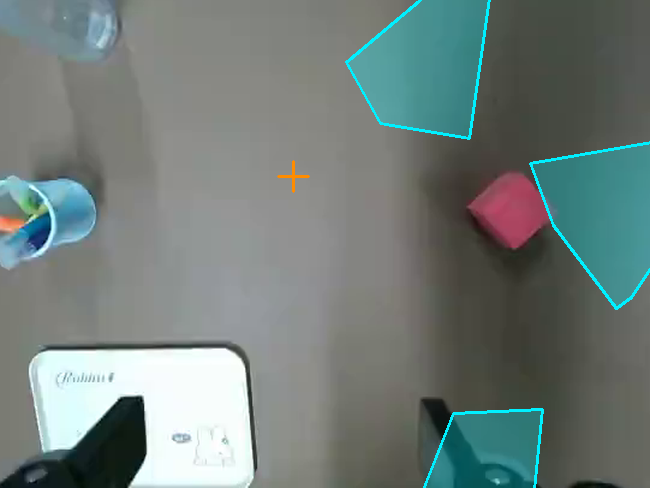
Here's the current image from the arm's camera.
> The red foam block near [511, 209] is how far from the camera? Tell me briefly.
Close to 52.5 centimeters.
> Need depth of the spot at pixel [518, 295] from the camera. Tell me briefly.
The depth is 60.6 centimeters.
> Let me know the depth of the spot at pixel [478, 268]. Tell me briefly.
About 60.2 centimeters.
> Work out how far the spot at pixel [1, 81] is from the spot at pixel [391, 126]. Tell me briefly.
Roughly 49.5 centimeters.
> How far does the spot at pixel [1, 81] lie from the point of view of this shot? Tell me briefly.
57.8 centimeters.
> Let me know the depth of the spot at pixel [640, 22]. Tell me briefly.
It's roughly 55.0 centimeters from the lens.
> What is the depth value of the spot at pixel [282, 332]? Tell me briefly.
Roughly 62.3 centimeters from the viewpoint.
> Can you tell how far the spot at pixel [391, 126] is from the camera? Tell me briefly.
Estimated at 57.6 centimeters.
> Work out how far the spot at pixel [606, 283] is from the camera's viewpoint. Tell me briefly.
Roughly 60.1 centimeters from the viewpoint.
